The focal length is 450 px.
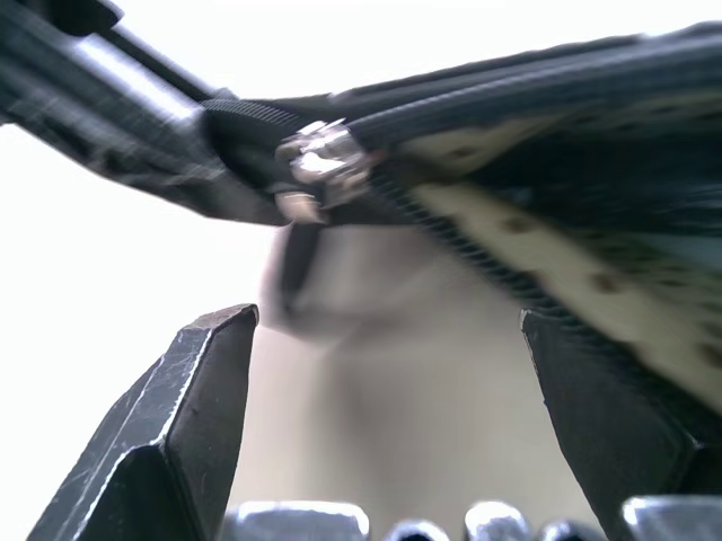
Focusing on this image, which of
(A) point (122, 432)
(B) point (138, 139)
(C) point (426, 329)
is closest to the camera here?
(A) point (122, 432)

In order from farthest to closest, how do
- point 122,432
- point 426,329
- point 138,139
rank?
point 426,329 → point 138,139 → point 122,432

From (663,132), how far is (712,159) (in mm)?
13

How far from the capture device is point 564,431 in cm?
8.1

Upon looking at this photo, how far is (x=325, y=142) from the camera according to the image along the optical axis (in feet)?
0.222

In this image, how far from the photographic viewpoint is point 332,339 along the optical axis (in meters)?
0.120

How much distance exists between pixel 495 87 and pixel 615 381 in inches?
1.85

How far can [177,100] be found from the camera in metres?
0.080

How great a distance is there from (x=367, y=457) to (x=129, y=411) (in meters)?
0.055

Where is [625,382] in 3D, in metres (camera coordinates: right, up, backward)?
(0.040, -0.017, -0.065)

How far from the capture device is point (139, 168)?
82mm

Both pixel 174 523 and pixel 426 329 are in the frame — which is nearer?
pixel 174 523

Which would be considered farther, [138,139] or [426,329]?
[426,329]

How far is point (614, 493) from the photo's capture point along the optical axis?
6.9 cm

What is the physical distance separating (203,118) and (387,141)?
3.7 centimetres

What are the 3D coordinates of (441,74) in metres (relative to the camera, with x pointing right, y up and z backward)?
(0.012, 0.028, -0.062)

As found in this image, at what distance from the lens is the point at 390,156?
6.5 cm

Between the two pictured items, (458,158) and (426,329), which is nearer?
(458,158)

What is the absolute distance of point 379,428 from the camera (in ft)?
0.334

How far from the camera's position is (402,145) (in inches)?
2.50

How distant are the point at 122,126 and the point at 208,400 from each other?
5.1 centimetres

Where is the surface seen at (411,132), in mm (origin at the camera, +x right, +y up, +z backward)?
(8, 19, -62)

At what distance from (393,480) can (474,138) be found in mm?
70
